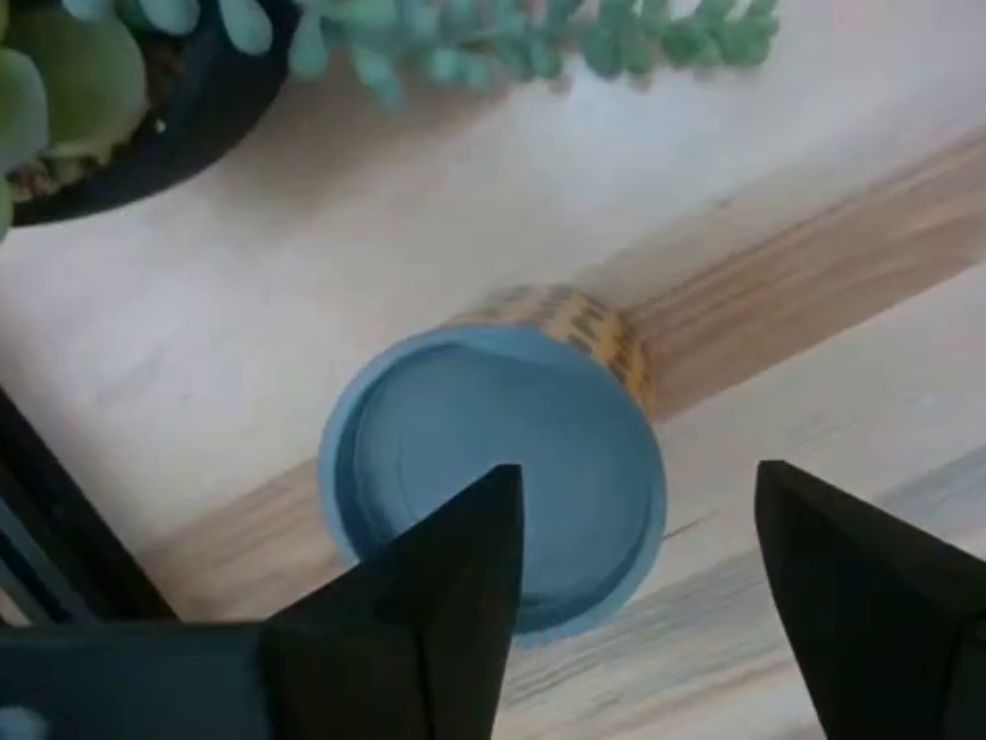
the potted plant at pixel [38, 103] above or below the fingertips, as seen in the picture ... Above.
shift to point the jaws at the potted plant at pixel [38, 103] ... Left by 9 centimeters, up by 6 centimeters.
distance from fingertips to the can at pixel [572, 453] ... 2 centimeters.
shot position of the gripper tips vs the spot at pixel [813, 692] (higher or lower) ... Higher.
